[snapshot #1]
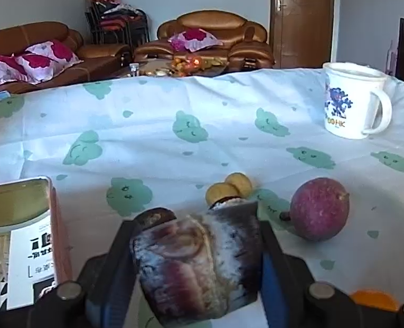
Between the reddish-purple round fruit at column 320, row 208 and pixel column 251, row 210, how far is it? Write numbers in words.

fourteen centimetres

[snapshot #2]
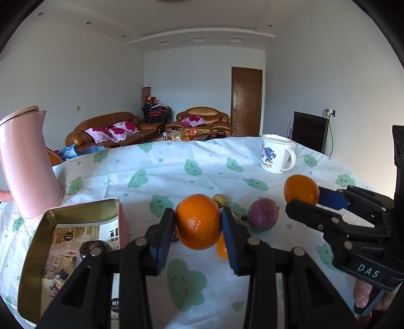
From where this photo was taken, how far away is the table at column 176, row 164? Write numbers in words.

forty-one centimetres

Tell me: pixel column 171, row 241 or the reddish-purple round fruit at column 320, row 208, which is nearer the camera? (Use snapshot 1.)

pixel column 171, row 241

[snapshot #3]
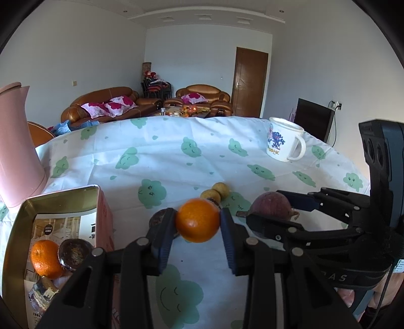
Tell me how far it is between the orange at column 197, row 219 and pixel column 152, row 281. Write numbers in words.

nine centimetres

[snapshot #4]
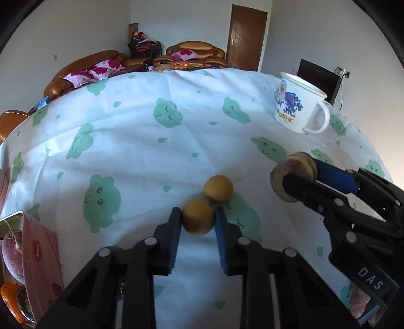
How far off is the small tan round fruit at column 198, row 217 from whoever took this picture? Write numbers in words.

eleven centimetres

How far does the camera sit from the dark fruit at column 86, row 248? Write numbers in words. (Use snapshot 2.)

thirteen centimetres

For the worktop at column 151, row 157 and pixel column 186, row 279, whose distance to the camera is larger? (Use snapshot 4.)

the worktop at column 151, row 157

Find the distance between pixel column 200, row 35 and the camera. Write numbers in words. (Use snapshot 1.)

three hundred forty-three centimetres

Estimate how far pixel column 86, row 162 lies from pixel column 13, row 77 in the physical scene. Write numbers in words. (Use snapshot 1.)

two hundred twenty centimetres

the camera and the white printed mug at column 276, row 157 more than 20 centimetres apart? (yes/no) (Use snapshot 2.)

yes

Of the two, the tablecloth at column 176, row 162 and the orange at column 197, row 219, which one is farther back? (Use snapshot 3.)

the tablecloth

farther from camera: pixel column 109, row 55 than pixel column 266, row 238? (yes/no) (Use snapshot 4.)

yes

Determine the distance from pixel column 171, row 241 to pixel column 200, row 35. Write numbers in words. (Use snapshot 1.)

three hundred sixty-four centimetres

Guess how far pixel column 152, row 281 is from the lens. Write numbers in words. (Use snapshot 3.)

twelve centimetres

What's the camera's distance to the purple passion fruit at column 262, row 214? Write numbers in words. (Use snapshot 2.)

nineteen centimetres

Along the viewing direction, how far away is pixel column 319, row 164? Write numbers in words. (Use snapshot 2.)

thirty-eight centimetres

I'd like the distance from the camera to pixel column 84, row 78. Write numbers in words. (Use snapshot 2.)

one hundred ninety centimetres

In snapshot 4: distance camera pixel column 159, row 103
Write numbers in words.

twenty-three centimetres

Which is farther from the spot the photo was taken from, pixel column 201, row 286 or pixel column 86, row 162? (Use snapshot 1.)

pixel column 86, row 162

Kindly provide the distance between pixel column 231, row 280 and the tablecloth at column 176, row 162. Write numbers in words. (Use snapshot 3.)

twenty-four centimetres

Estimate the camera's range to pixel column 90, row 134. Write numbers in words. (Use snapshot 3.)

thirty centimetres

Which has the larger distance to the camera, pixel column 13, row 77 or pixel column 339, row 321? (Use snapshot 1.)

pixel column 13, row 77

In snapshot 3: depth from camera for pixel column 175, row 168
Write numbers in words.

twenty-nine centimetres

